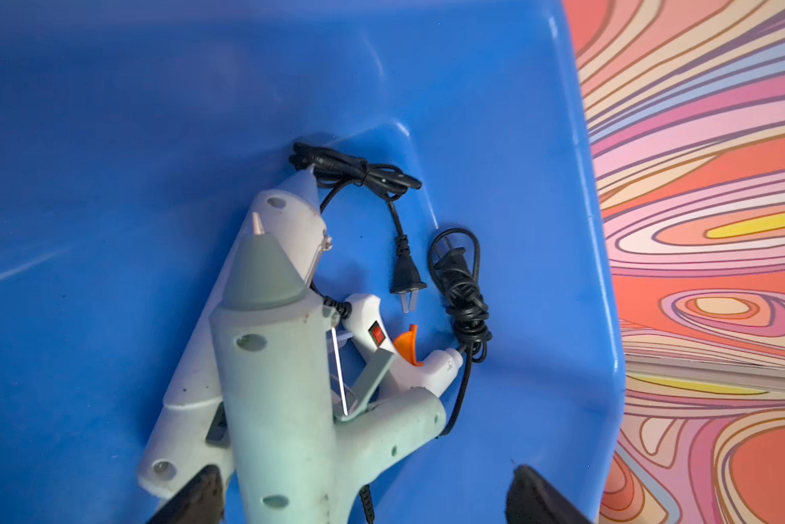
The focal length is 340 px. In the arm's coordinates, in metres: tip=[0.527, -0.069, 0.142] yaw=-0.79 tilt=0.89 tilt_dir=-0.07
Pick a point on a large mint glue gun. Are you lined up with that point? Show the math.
Large mint glue gun: pixel (281, 414)
Spot straight below the gripper: (291, 446)
Gap right in the image: about -0.005 m
Gap up in the image: about 0.012 m
Image right, in the arm's axes = (cos(yaw), sin(yaw)) = (cos(-0.79), sin(-0.79)) = (0.704, -0.710)
Image up, in the arm's axes = (-sin(yaw), cos(yaw)) = (0.710, 0.704)
Move = gap right * image right + gap up * image up = -0.005 * (0.704, -0.710) + 0.012 * (0.710, 0.704) = (0.005, 0.012) m
Goal = tip + move = (0.527, -0.069) + (0.005, 0.012) = (0.532, -0.057) m
Length of the move = sqrt(0.005^2 + 0.012^2) = 0.013 m
Lined up (within 0.02 m)? 0.013 < 0.02, so yes
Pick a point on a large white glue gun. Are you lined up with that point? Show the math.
Large white glue gun: pixel (191, 383)
Spot straight below the gripper: (291, 446)
Gap right in the image: about -0.021 m
Gap up in the image: about 0.018 m
Image right, in the arm's axes = (cos(yaw), sin(yaw)) = (cos(-0.79), sin(-0.79)) = (0.704, -0.710)
Image up, in the arm's axes = (-sin(yaw), cos(yaw)) = (0.710, 0.704)
Move = gap right * image right + gap up * image up = -0.021 * (0.704, -0.710) + 0.018 * (0.710, 0.704) = (-0.002, 0.028) m
Goal = tip + move = (0.527, -0.069) + (-0.002, 0.028) = (0.525, -0.041) m
Length of the move = sqrt((-0.002)^2 + 0.028^2) = 0.028 m
Lined up (within 0.02 m)? 0.028 >= 0.02, so no
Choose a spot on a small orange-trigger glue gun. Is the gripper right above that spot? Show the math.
Small orange-trigger glue gun: pixel (371, 329)
Spot straight below the gripper: (291, 446)
Gap right in the image: about 0.095 m
Gap up in the image: about 0.035 m
Image right, in the arm's axes = (cos(yaw), sin(yaw)) = (cos(-0.79), sin(-0.79)) = (0.704, -0.710)
Image up, in the arm's axes = (-sin(yaw), cos(yaw)) = (0.710, 0.704)
Move = gap right * image right + gap up * image up = 0.095 * (0.704, -0.710) + 0.035 * (0.710, 0.704) = (0.092, -0.043) m
Goal = tip + move = (0.527, -0.069) + (0.092, -0.043) = (0.619, -0.112) m
Length of the move = sqrt(0.092^2 + (-0.043)^2) = 0.102 m
Lined up (within 0.02 m)? 0.102 >= 0.02, so no
